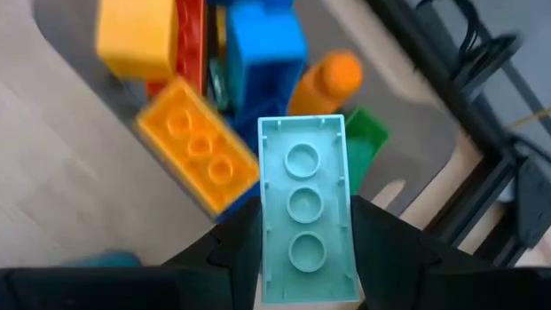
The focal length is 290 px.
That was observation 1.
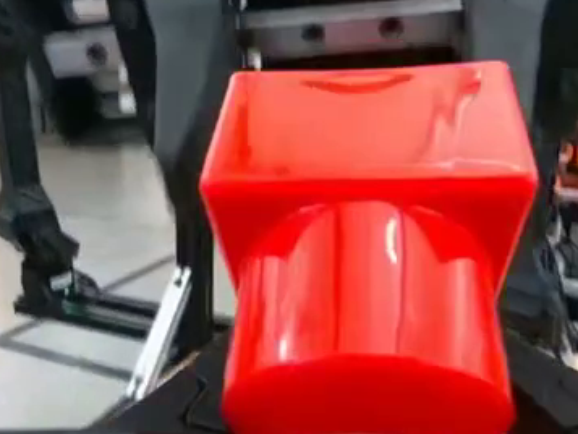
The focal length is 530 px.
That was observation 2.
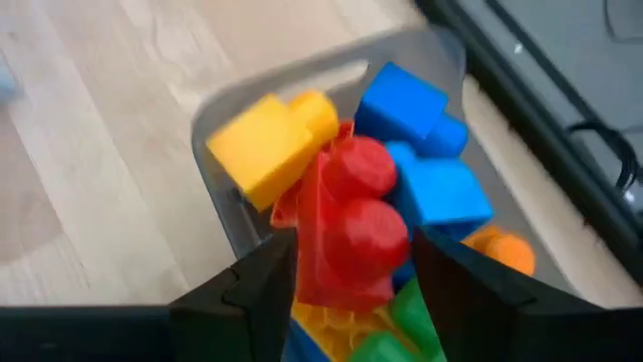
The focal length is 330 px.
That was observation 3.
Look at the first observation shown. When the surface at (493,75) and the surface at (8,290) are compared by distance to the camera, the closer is the surface at (8,290).
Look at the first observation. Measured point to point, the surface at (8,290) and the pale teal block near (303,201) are 7.8 centimetres apart.
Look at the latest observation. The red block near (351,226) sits 11.1 centimetres from the camera.
